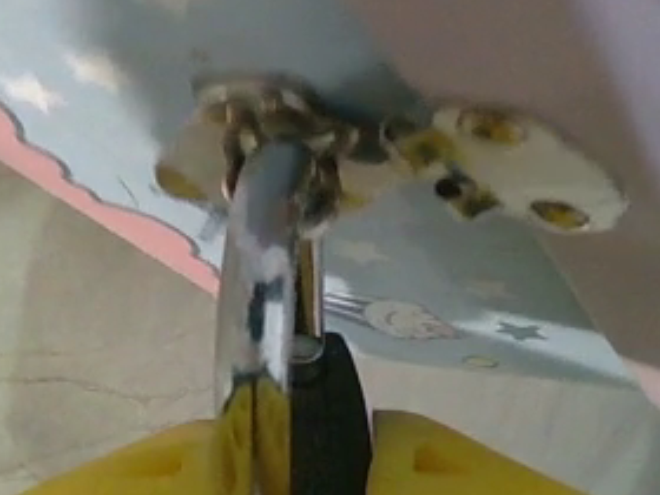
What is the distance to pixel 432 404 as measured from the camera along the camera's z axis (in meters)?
0.269

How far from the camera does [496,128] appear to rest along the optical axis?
0.069 meters

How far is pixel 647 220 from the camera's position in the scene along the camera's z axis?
7.8 cm

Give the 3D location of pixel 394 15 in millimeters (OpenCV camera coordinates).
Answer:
(4, -15, 59)

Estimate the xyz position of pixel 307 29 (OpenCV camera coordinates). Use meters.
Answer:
(-0.002, -0.015, 0.063)

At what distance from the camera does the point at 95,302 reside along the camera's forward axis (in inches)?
6.26

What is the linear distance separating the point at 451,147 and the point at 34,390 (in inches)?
4.10

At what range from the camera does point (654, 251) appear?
84mm

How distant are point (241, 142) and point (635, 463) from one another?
41.2 cm

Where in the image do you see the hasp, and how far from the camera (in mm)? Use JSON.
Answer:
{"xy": [491, 166], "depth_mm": 73}

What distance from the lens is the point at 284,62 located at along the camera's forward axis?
6.9cm

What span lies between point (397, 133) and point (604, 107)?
16 mm

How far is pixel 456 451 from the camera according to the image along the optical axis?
0.083m

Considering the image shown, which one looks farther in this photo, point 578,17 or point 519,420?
point 519,420

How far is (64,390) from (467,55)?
117 mm

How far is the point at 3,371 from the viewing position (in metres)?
0.147
